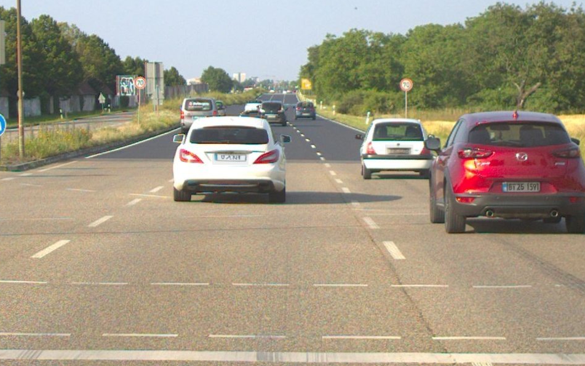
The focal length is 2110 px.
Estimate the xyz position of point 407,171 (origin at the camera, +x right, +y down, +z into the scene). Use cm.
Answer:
(259, -26, 4776)

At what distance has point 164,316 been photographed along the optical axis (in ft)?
53.9

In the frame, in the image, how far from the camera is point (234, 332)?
1522cm

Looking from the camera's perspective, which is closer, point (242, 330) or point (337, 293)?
point (242, 330)

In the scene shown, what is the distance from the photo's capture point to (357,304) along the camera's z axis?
17563 millimetres

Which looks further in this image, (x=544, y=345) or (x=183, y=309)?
(x=183, y=309)

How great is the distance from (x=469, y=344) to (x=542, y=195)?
35.5 feet

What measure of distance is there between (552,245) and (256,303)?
8476 millimetres

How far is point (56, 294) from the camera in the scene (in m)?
18.2

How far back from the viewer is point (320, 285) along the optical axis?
19464 millimetres

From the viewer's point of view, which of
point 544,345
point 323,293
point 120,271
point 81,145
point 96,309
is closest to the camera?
point 544,345

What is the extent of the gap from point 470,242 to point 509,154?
124 centimetres

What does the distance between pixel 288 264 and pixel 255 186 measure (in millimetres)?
11285

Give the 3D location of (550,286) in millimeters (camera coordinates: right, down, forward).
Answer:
(2360, 947, 19477)

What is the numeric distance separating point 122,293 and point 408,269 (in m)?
3.94

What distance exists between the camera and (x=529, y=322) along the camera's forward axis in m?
16.2

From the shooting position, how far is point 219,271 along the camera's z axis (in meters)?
21.1

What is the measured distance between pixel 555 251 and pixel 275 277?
517 cm

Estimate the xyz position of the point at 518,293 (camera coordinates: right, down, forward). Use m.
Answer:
(2.01, 0.97, 18.86)

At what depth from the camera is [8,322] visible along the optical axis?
15780mm

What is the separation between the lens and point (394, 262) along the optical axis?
22.5 metres

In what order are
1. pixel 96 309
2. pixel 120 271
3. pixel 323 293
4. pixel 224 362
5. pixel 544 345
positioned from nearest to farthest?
1. pixel 224 362
2. pixel 544 345
3. pixel 96 309
4. pixel 323 293
5. pixel 120 271
